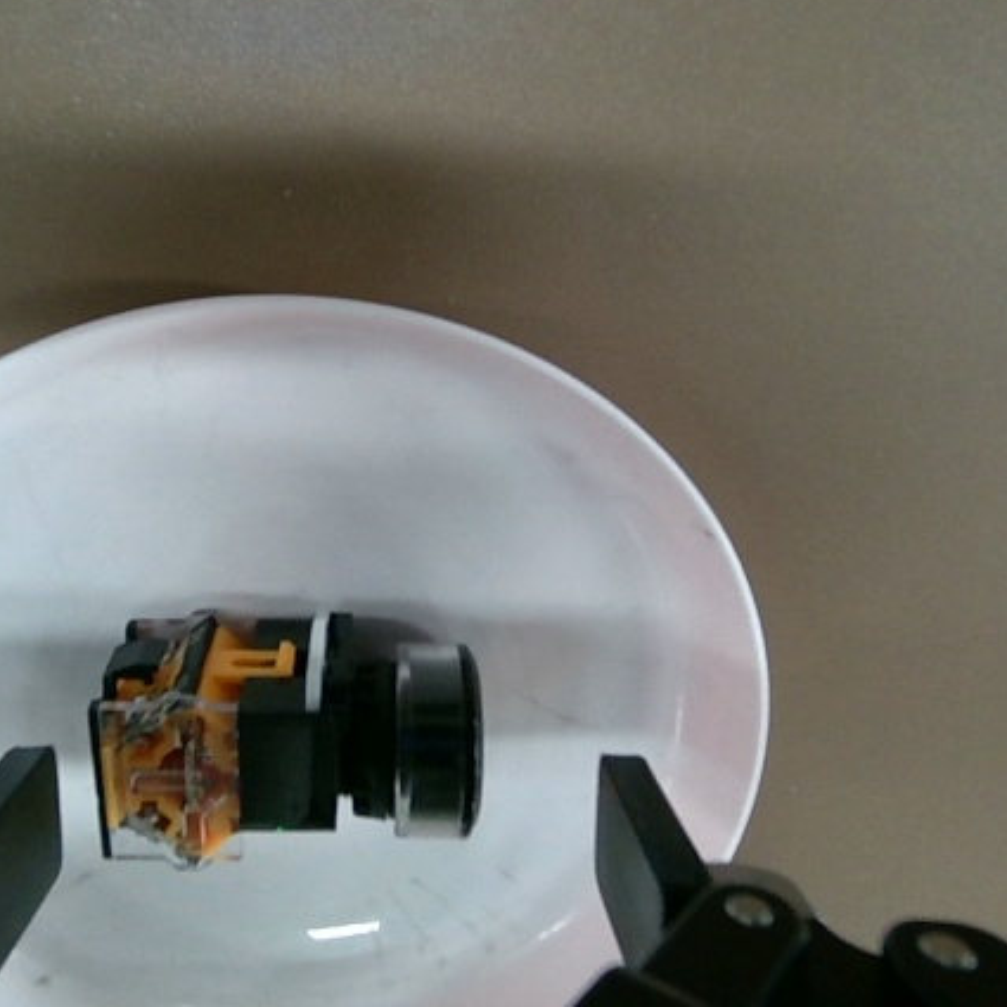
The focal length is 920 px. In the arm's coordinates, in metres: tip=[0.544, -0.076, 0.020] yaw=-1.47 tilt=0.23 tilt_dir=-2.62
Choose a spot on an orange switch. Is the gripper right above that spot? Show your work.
Orange switch: pixel (285, 730)
Where the gripper would land: (336, 776)
Offset right in the image ≈ -0.009 m
Offset up in the image ≈ 0.015 m
Image right, in the arm's axes = (cos(yaw), sin(yaw)) = (cos(-1.47), sin(-1.47)) = (0.101, -0.995)
Image up, in the arm's axes = (-sin(yaw), cos(yaw)) = (0.995, 0.101)
Move = offset right * image right + offset up * image up = -0.009 * (0.101, -0.995) + 0.015 * (0.995, 0.101) = (0.014, 0.010) m
New position = tip + move = (0.544, -0.076) + (0.014, 0.010) = (0.558, -0.066) m
Length of the move = sqrt(0.014^2 + 0.010^2) = 0.017 m
Lined up (within 0.02 m)? 0.017 < 0.02, so yes
